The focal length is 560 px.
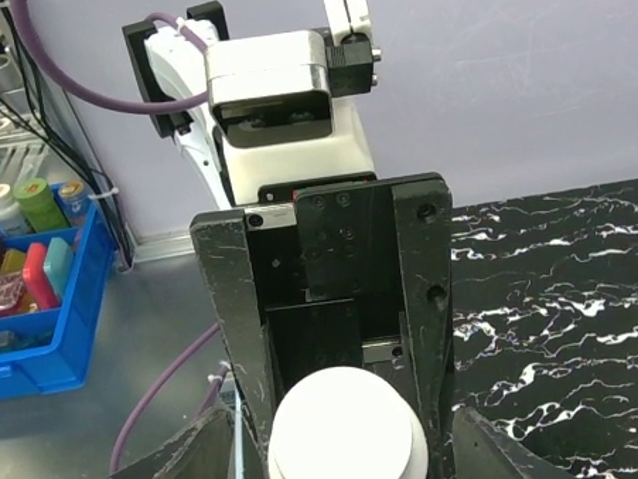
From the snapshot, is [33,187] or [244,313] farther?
[33,187]

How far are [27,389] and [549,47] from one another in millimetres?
767

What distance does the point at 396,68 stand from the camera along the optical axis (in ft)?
2.396

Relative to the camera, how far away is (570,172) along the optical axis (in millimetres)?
859

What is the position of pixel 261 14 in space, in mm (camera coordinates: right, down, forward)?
(-65, -256, 657)

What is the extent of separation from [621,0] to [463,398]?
53.6 cm

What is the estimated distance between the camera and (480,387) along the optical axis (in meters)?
0.591

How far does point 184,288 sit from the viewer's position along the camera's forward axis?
73.6cm

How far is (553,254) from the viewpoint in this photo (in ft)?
2.307

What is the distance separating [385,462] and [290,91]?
0.120 metres

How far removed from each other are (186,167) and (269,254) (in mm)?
550

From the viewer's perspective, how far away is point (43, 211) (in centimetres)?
74.5

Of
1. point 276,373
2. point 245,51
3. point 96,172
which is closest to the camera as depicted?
point 245,51

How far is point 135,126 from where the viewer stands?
2.324 ft

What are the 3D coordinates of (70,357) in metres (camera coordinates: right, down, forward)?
(-0.276, 0.132, 0.620)

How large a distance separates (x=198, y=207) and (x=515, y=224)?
441mm

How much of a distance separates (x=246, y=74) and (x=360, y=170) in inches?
2.34

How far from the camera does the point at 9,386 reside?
62.3 centimetres

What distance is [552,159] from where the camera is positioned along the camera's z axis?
2.771 ft

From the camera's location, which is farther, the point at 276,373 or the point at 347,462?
the point at 276,373

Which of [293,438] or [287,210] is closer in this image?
[293,438]

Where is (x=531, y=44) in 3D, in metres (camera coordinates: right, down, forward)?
(0.277, -0.253, 0.724)

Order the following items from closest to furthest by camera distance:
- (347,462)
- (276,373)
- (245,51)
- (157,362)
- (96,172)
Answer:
(347,462) < (245,51) < (276,373) < (157,362) < (96,172)
